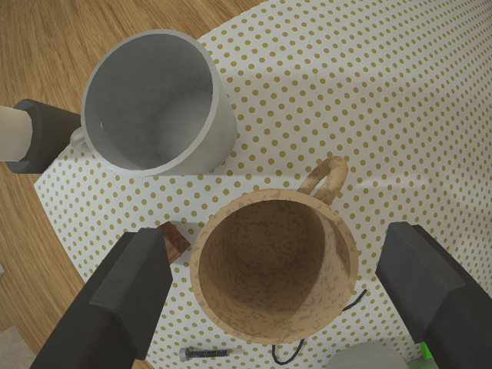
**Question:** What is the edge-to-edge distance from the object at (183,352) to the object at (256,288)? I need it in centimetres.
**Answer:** 9

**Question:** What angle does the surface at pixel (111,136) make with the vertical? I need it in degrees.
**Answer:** 0

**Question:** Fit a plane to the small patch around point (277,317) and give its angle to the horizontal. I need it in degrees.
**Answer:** 87

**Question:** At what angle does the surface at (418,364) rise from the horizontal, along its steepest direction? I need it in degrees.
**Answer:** 89

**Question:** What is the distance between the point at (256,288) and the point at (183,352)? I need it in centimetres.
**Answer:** 13

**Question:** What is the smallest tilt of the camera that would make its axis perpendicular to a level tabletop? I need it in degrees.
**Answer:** 4

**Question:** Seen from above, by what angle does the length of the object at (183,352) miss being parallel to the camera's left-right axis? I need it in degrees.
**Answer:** 10

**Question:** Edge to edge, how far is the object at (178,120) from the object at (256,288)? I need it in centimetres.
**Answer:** 3

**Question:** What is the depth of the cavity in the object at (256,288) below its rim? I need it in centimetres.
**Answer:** 9

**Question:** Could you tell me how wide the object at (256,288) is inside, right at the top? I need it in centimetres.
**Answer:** 8

